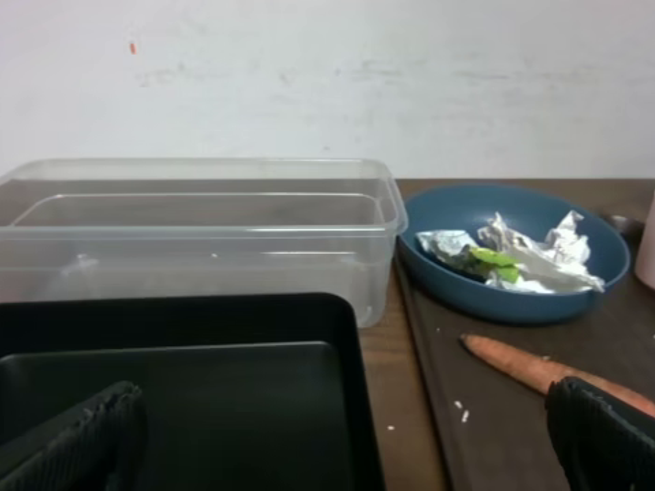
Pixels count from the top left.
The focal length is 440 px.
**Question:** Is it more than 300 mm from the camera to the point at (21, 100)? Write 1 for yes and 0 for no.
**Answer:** 1

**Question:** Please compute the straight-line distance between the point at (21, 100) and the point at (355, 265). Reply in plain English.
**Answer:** Best guess: 507 mm.

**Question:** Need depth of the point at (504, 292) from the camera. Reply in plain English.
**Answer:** Roughly 322 mm from the viewpoint.

